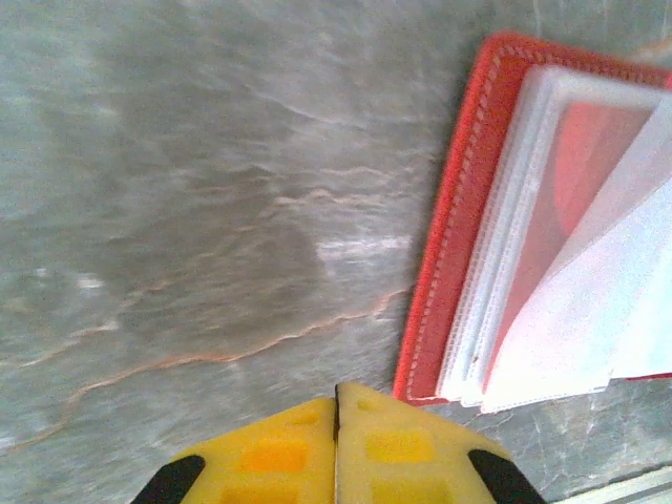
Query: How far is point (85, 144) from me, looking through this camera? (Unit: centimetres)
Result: roughly 8.0 cm
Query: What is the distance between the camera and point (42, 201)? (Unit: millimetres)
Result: roughly 82 mm
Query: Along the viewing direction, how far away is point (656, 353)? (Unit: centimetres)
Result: roughly 15.1 cm
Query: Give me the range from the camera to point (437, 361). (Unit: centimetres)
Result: roughly 12.3 cm
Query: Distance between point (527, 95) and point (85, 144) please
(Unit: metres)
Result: roughly 0.096 m
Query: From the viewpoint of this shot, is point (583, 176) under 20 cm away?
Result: yes
